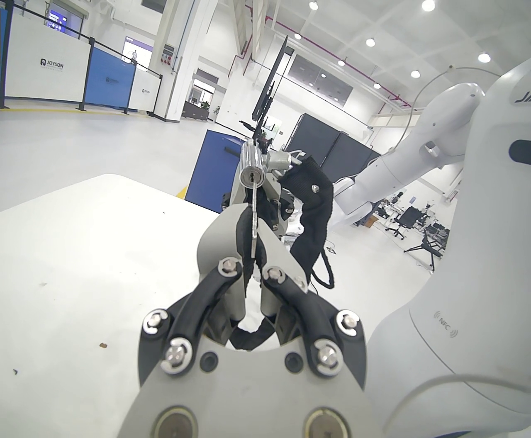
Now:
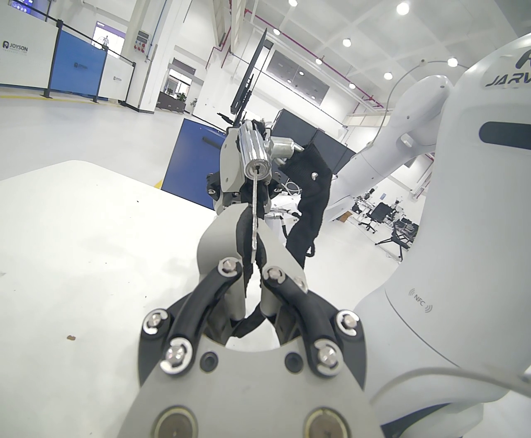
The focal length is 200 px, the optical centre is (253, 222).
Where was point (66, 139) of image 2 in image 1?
[99, 149]
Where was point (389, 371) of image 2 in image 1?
[410, 394]
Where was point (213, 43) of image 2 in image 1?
[235, 51]
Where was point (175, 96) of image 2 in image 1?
[199, 105]
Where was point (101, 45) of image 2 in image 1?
[130, 60]
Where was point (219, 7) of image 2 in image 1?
[240, 16]
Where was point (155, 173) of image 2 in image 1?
[179, 183]
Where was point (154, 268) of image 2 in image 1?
[178, 279]
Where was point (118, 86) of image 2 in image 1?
[146, 98]
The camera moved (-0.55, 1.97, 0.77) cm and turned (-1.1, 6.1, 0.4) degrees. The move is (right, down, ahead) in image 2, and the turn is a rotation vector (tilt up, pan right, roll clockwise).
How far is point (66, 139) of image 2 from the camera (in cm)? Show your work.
Same point in image 1: (99, 149)
Lens distortion: too large to triangulate
Estimated depth ≈ 200.9 cm
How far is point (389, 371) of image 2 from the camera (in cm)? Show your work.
Same point in image 1: (410, 394)
Lens distortion: too large to triangulate
Estimated depth ≈ 27.7 cm
